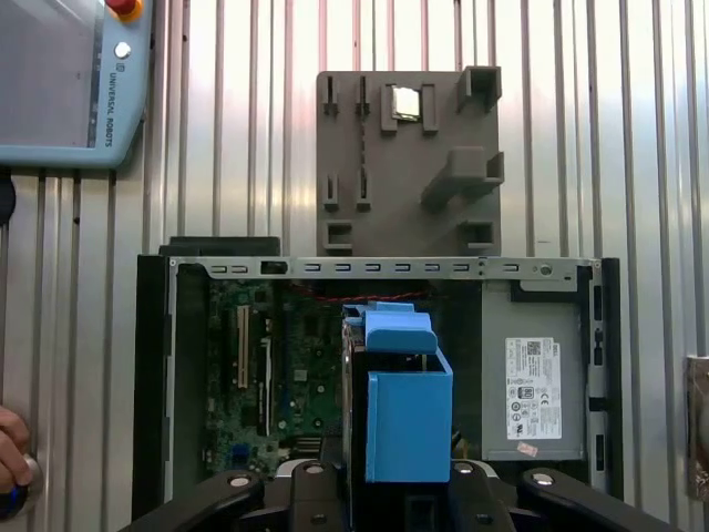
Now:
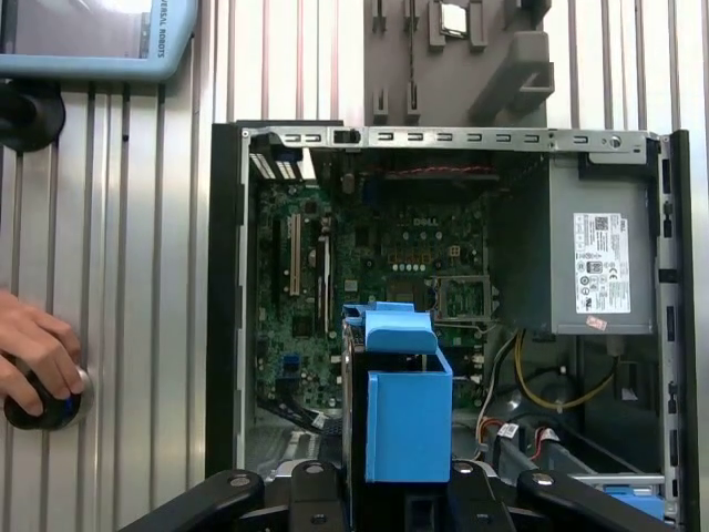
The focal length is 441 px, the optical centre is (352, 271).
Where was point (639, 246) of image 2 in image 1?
[571, 371]
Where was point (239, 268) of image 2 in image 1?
[166, 400]
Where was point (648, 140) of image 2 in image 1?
[579, 267]
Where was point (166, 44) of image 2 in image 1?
[114, 134]
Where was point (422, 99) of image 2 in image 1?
[372, 188]
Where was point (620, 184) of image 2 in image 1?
[554, 307]
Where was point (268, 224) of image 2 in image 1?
[217, 313]
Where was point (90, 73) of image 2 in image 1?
[38, 162]
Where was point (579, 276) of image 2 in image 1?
[511, 402]
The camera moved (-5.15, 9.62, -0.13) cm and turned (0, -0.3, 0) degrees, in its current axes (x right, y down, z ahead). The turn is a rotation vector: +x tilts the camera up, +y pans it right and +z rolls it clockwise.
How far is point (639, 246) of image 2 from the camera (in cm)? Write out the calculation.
Same point in image 1: (571, 371)
Lens distortion: small
Without the rotation = (571, 371) rotated by (0, 0.3, 0) degrees = (574, 371)
Shift in y = 371 - 246 = 125 px
Pixels from centre = 371 - 271 = 100 px
Depth = (focal length * move down - pixels from centre * move ahead) / shift = (441 * 9.62 - 100 * (-0.13)) / 125 = (4242.42 - (-13)) / 125 = 4255.42 / 125 = 34.0 cm
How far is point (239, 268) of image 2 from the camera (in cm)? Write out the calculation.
Same point in image 1: (166, 400)
Lens distortion: small
Without the rotation = (166, 400) rotated by (0, 0.3, 0) degrees = (169, 400)
Shift in y = 400 - 268 = 132 px
Pixels from centre = 400 - 271 = 129 px
Depth = (focal length * move down - pixels from centre * move ahead) / shift = (441 * 9.62 - 129 * (-0.13)) / 132 = (4242.42 - (-16.77)) / 132 = 4259.19 / 132 = 32.3 cm
